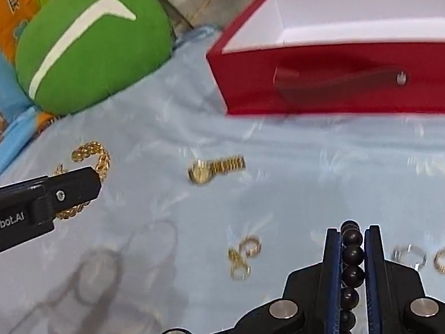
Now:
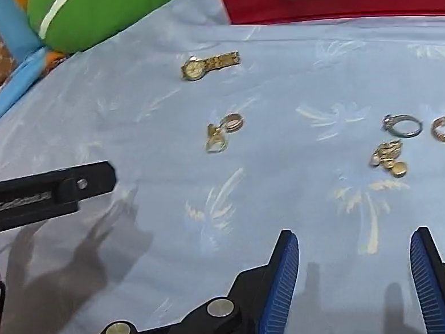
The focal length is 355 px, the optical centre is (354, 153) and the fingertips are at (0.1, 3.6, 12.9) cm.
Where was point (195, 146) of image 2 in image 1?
[219, 269]
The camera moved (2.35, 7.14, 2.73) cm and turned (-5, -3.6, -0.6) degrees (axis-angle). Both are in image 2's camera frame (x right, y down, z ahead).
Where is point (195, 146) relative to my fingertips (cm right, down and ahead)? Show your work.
In image 1: (219, 269)
Lens distortion: too large to triangulate
Estimated depth ~ 23.8 cm
Right of the camera ~ -11.5 cm
Down from the camera ~ -0.5 cm
From the fingertips = (right, down, depth) - fingertips = (-11.5, -0.5, 23.8) - (0.1, 3.6, 12.9) = (-11.6, -4.1, 10.9) cm
Between the fingers? no
